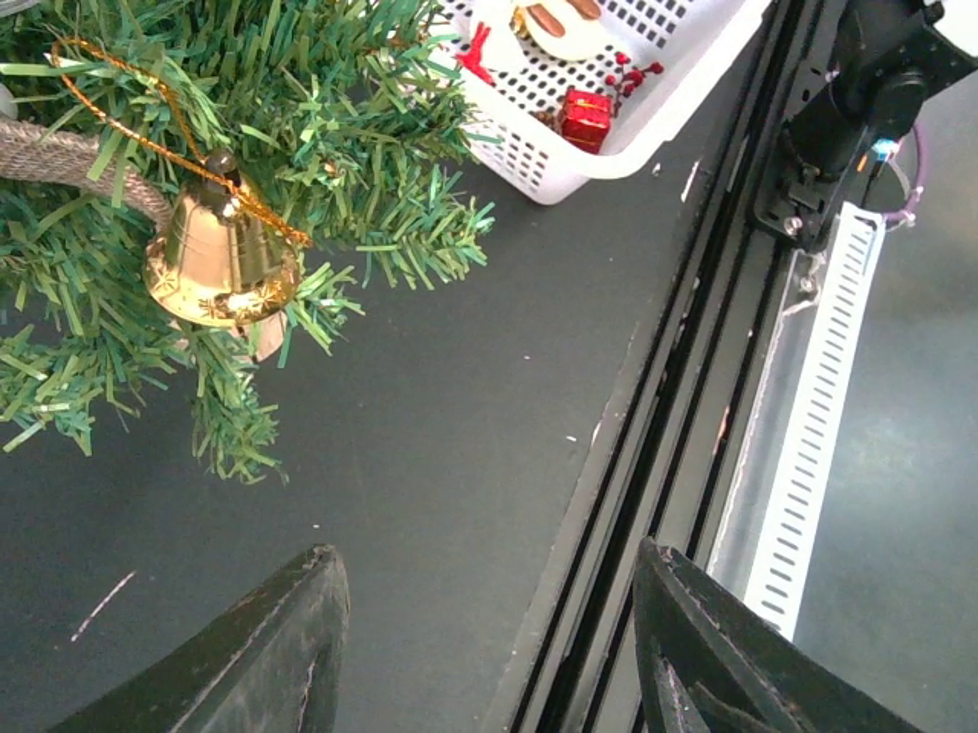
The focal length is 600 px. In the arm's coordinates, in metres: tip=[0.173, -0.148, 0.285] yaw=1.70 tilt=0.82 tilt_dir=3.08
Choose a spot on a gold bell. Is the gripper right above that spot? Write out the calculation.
Gold bell: at (222, 268)
Where the gripper would land: (404, 588)
Error right in the picture ~ -0.058 m
Error up in the picture ~ 0.066 m
Picture right, in the arm's axes = (cos(yaw), sin(yaw)) = (cos(1.70), sin(1.70)) = (-0.129, 0.992)
Picture up, in the arm's axes = (-sin(yaw), cos(yaw)) = (-0.992, -0.129)
Move = error right * picture right + error up * picture up = -0.058 * (-0.129, 0.992) + 0.066 * (-0.992, -0.129) = (-0.058, -0.066) m
Target = tip + move = (0.173, -0.148) + (-0.058, -0.066) = (0.115, -0.214) m
Length of the move = sqrt((-0.058)**2 + (-0.066)**2) = 0.088 m
Lined up (within 0.02 m)? 0.088 >= 0.02, so no
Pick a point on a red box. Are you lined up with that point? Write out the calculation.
Red box: at (586, 113)
Where the gripper would land: (404, 588)
Error right in the picture ~ 0.109 m
Error up in the picture ~ 0.325 m
Picture right, in the arm's axes = (cos(yaw), sin(yaw)) = (cos(1.70), sin(1.70)) = (-0.129, 0.992)
Picture up, in the arm's axes = (-sin(yaw), cos(yaw)) = (-0.992, -0.129)
Move = error right * picture right + error up * picture up = 0.109 * (-0.129, 0.992) + 0.325 * (-0.992, -0.129) = (-0.336, 0.066) m
Target = tip + move = (0.173, -0.148) + (-0.336, 0.066) = (-0.163, -0.082) m
Length of the move = sqrt((-0.336)**2 + 0.066**2) = 0.342 m
Lined up (within 0.02 m)? 0.342 >= 0.02, so no
